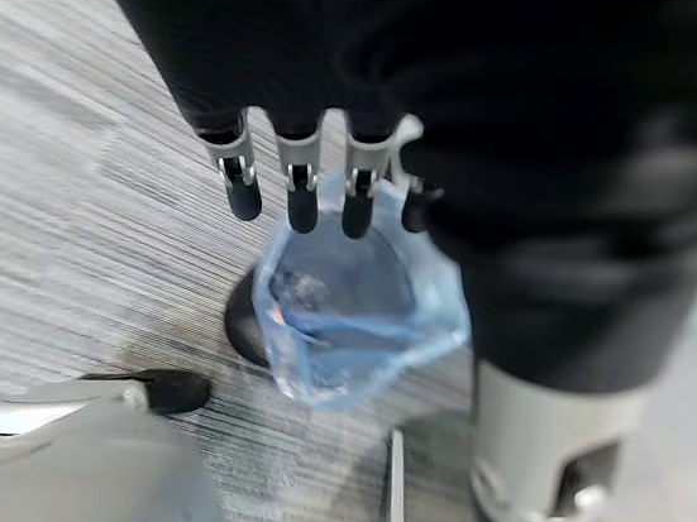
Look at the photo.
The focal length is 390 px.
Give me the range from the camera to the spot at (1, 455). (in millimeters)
158

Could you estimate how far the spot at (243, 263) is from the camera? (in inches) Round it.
26

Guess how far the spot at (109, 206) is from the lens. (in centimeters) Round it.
59

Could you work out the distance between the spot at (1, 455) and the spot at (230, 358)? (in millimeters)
474

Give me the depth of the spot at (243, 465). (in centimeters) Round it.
60

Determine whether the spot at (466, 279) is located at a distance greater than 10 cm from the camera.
Nope

